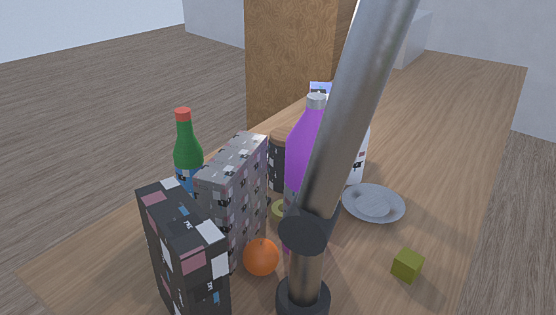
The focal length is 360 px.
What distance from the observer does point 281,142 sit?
0.763m

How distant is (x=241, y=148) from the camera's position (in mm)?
618

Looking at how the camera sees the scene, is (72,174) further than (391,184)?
Yes

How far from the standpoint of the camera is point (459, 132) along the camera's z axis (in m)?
1.120

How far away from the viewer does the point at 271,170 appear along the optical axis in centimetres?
81.7

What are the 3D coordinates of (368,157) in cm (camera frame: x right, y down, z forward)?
(25.0, 0.1, 98.2)

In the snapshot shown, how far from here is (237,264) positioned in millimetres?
651

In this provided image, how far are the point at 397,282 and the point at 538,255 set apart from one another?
5.194ft

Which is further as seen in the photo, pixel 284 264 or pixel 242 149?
pixel 284 264

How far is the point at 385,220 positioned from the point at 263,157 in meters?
0.296

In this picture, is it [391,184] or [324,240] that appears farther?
[391,184]

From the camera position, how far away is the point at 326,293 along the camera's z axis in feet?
1.864

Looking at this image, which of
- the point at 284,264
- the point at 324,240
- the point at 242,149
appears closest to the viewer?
the point at 324,240

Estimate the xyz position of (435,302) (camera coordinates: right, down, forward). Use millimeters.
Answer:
(263, 244, 599)

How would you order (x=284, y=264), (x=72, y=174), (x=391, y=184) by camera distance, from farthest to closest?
1. (x=72, y=174)
2. (x=391, y=184)
3. (x=284, y=264)

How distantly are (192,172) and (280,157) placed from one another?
0.624 feet

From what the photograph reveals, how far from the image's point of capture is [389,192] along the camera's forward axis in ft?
2.728

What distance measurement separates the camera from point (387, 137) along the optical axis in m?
1.083

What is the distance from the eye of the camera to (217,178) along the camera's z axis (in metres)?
0.541

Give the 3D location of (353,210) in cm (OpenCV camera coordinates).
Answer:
(16.5, 11.5, 77.7)

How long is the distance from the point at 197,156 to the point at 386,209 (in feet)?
1.402

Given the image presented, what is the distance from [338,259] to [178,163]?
1.184ft

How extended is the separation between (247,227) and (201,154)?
0.176 metres
